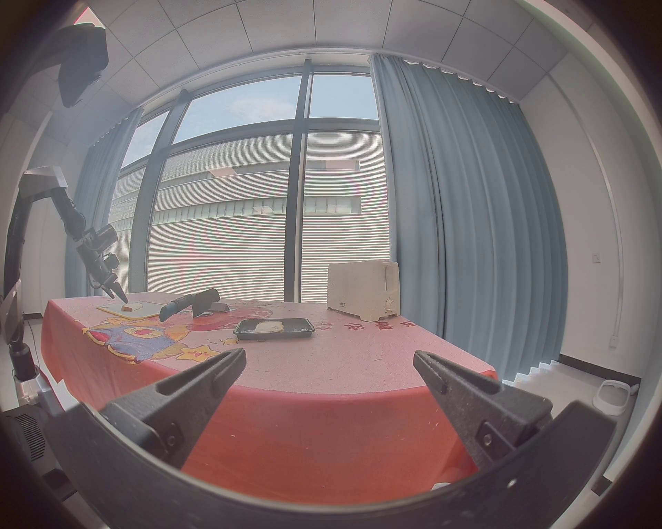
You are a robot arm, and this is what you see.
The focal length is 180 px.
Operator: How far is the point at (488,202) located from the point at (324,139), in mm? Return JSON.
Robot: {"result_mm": 1210}
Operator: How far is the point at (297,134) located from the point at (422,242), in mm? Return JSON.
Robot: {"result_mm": 1087}
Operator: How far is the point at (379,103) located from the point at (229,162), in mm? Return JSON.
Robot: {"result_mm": 1197}
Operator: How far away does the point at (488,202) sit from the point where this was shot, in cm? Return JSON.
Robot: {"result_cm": 91.4}
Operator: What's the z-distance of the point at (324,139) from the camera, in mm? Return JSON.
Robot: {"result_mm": 1132}
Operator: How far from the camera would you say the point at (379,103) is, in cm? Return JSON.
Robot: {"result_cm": 97.1}
